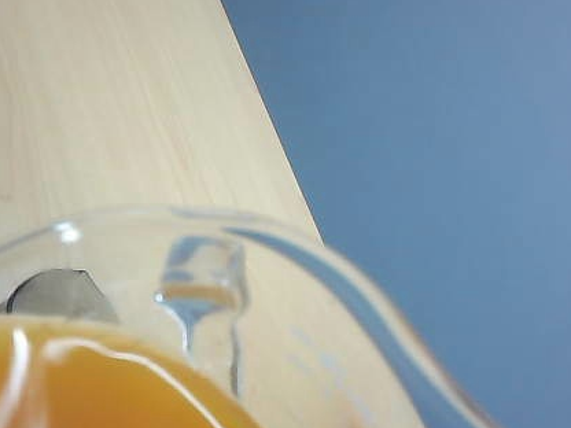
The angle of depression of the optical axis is 28°.
